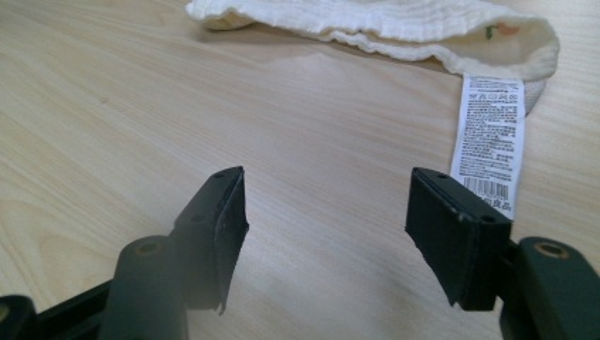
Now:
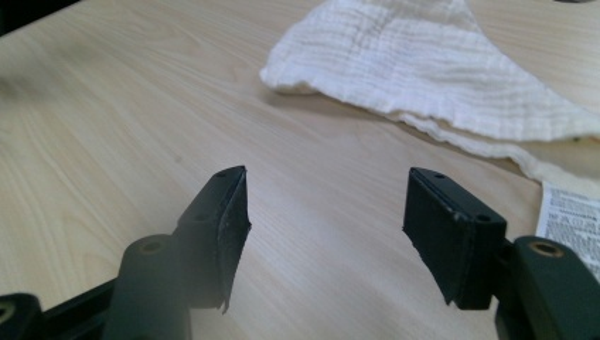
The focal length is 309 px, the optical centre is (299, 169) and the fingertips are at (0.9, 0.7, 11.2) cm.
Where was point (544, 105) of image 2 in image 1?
[458, 6]
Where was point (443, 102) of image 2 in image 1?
[371, 18]
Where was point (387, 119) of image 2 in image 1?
[318, 41]
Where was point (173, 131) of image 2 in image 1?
[97, 76]
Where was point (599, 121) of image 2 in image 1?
[502, 8]
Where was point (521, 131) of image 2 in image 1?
[441, 30]
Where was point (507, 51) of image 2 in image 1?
out of view
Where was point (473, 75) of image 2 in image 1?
out of view
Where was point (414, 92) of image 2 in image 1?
[343, 13]
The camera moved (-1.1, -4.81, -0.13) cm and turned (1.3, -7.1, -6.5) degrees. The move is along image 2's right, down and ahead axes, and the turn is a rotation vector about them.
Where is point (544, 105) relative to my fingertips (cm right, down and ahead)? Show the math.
Same point in image 1: (458, 6)
Lens distortion: small
With the camera's turn undone = (458, 6) rotated by (-1.3, 7.1, 6.5) degrees = (527, 25)
Shift in y = 25 - 105 = -80 px
Pixels from centre = 25 - 169 = -144 px
Depth = (focal length * move down - pixels from centre * move ahead) / shift = (309 * (-4.81) - (-144) * (-0.13)) / (-80) = (-1486.29 - 18.72) / (-80) = -1505.01 / (-80) = 18.8 cm
Right of the camera ≈ 15.1 cm
Down from the camera ≈ -4.0 cm
From the fingertips = (right, down, depth) - fingertips = (15.1, -4.0, 18.8) - (0.9, 0.7, 11.2) = (14.2, -4.7, 7.6) cm
Would the fingertips close on that exact spot? no
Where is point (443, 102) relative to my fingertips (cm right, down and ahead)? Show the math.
Same point in image 1: (371, 18)
Lens distortion: small
With the camera's turn undone = (371, 18) rotated by (-1.3, 7.1, 6.5) degrees = (429, 32)
Shift in y = 32 - 102 = -70 px
Pixels from centre = 32 - 169 = -137 px
Depth = (focal length * move down - pixels from centre * move ahead) / shift = (309 * (-4.81) - (-137) * (-0.13)) / (-70) = (-1486.29 - 17.81) / (-70) = -1504.1 / (-70) = 21.5 cm
Right of the camera = (x - centre x) * depth / focal length = (443 - 299) * 21.5 / 309 = 10.0 cm
Down from the camera = (y - centre y) * depth / focal length = (102 - 169) * 21.5 / 309 = -4.7 cm
From the fingertips = (right, down, depth) - fingertips = (10.0, -4.7, 21.5) - (0.9, 0.7, 11.2) = (9.1, -5.4, 10.3) cm
Would the fingertips close on that exact spot? no
